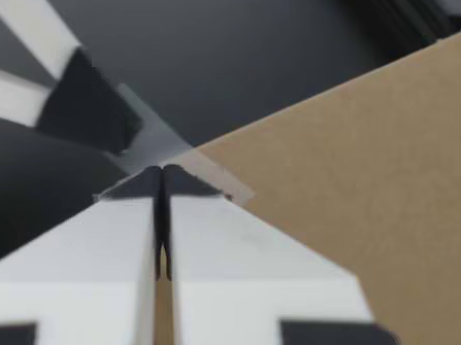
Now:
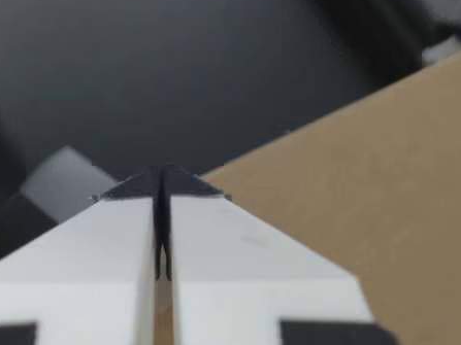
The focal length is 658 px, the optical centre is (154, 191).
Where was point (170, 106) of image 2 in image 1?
[199, 89]
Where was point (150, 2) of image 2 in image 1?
out of view
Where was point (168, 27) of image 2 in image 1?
[197, 17]
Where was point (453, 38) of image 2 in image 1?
out of view
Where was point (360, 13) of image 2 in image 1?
[377, 8]
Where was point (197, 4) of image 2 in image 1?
out of view
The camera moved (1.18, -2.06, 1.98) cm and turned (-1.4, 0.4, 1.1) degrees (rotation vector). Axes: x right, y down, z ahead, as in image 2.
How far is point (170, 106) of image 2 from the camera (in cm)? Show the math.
Match in image 1: (199, 89)
Lens distortion: small
Corrected for the turn = (199, 89) rotated by (1.4, -0.4, -1.1) degrees = (192, 72)
Parallax in y = 72 - 106 = -34 px
Pixels from centre = 72 - 191 = -119 px
Depth = (focal length * move down - pixels from centre * move ahead) / parallax = (658 * (-2.06) - (-119) * 1.98) / (-34) = (-1355.48 - (-235.62)) / (-34) = -1119.86 / (-34) = 32.9 cm
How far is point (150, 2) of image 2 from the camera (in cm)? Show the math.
Match in image 1: out of view, so can't triangulate
Depth by eye ~ 34.7 cm
